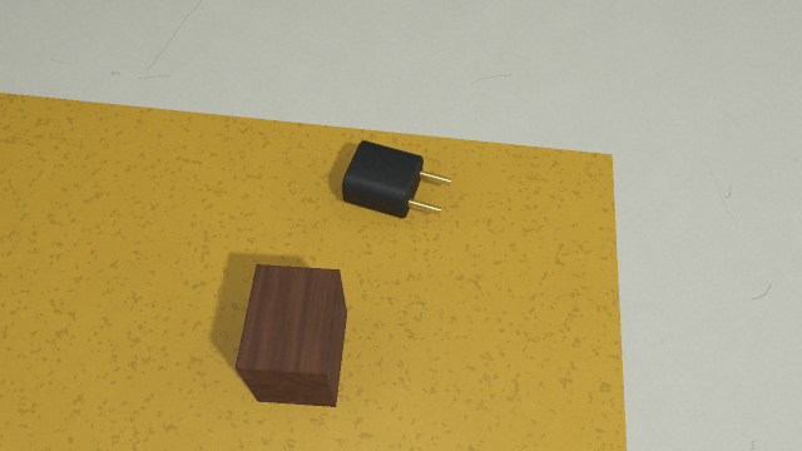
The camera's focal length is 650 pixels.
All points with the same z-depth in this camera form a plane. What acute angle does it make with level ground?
Approx. 31°
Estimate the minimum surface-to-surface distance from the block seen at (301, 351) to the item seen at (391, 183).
Approx. 6cm
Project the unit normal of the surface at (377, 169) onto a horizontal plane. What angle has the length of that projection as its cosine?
Approx. 90°
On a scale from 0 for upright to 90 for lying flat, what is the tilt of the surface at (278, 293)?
Approx. 90°
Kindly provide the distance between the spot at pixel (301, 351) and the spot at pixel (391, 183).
Approx. 11cm
